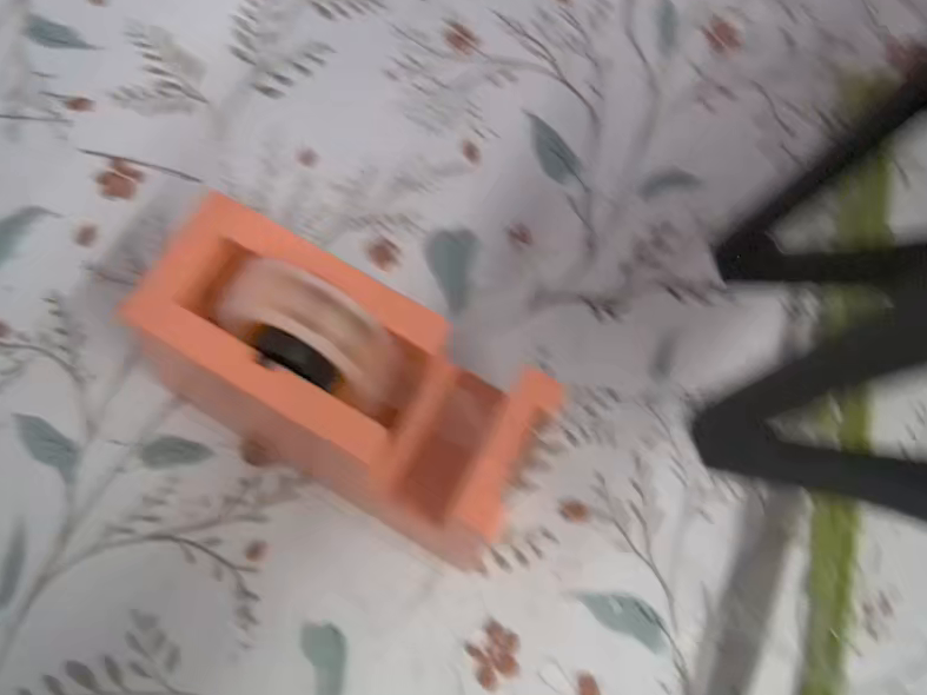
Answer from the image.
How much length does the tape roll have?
approx. 4.7 cm
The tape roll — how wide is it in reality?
approx. 2.2 cm
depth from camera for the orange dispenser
approx. 20.0 cm
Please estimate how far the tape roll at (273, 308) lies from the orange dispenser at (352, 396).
approx. 2.9 cm
